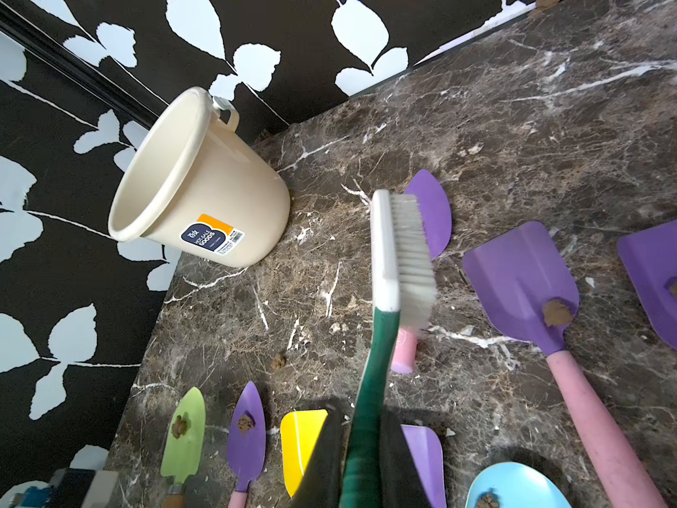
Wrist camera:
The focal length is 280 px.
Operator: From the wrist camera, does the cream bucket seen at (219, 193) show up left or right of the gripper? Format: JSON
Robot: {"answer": "left"}
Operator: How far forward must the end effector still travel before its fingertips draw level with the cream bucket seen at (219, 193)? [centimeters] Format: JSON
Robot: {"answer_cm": 28.7}
